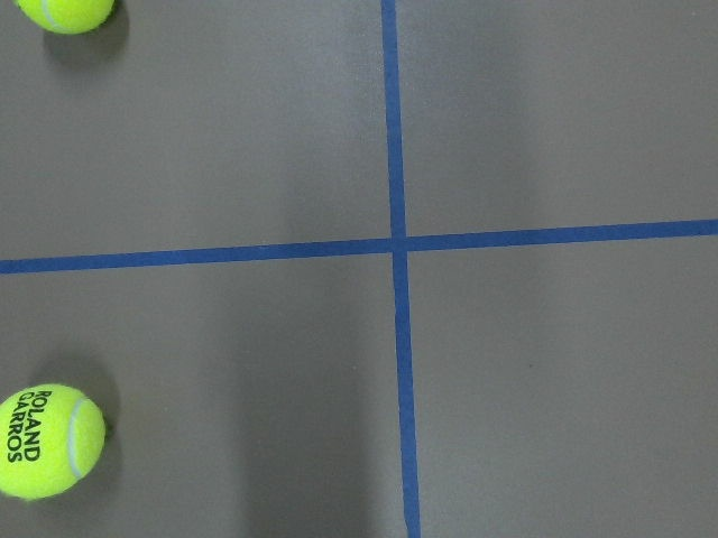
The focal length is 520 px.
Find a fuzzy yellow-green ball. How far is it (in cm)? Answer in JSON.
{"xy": [51, 423], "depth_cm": 30.8}
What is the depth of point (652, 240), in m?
0.339
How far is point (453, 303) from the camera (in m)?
0.348
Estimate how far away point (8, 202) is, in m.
0.382
